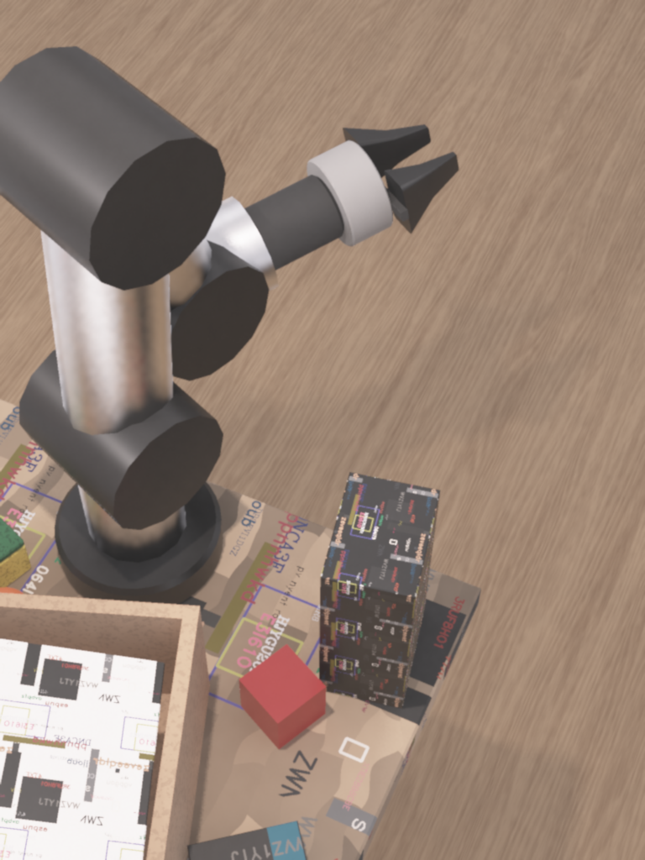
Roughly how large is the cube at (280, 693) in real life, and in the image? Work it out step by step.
Real span: about 6.0 cm
Opposite edges: (258, 665), (307, 727)
Span in pixels = sqrt((307 - 258)^2 + (727 - 665)^2) = 79 px
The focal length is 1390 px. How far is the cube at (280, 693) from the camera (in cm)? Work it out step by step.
Depth = focal length * real span / span in pixels = 1390 * 6.0 / 79 = 105.6 cm
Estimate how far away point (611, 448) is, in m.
1.924
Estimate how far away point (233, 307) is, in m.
1.011
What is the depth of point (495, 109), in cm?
234.4
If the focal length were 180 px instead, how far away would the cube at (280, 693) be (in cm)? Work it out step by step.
Depth = focal length * real span / span in pixels = 180 * 6.0 / 79 = 13.7 cm
